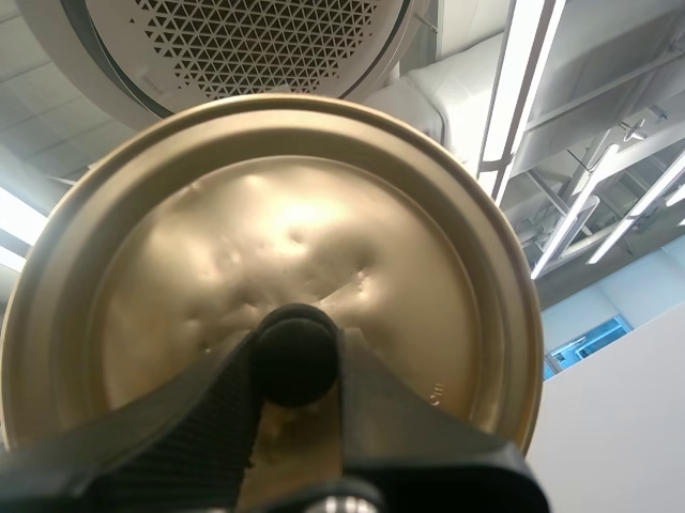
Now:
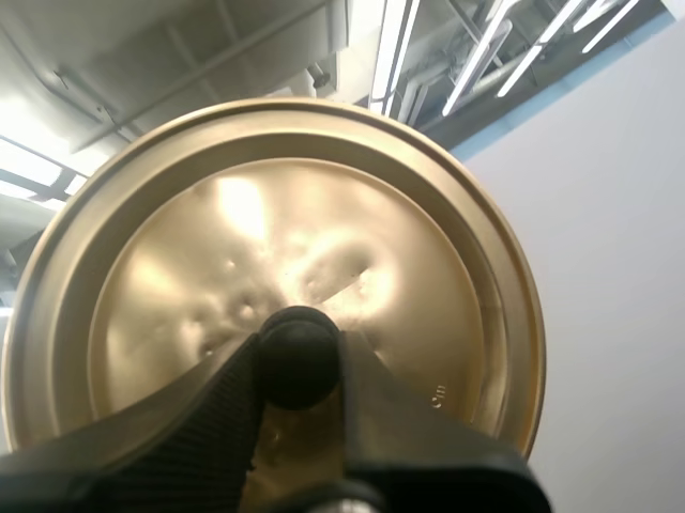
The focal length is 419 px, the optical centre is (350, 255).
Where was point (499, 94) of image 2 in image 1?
[590, 261]
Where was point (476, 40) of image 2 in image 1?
[563, 212]
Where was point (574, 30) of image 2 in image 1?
[667, 204]
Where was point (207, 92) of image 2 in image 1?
hidden
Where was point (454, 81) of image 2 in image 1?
[542, 248]
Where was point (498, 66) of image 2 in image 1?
[587, 235]
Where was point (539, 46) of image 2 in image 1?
[631, 218]
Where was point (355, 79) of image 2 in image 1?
hidden
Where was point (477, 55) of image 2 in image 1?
[566, 224]
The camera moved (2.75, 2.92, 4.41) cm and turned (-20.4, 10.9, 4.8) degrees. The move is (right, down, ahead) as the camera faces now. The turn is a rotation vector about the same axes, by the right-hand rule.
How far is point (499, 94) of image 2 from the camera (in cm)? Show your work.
Same point in image 1: (590, 261)
Lens distortion: small
With the camera's turn undone = (590, 261) rotated by (20.4, -10.9, -4.8) degrees = (498, 95)
Disparity in x = 498 - 499 = -1 px, too small to triangulate
Depth ≈ 567.9 cm
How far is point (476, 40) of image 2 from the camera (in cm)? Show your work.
Same point in image 1: (563, 212)
Lens distortion: small
With the camera's turn undone = (563, 212) rotated by (20.4, -10.9, -4.8) degrees = (477, 42)
Disparity in y = 42 - 40 = 2 px, too small to triangulate
Depth ≈ 417.8 cm
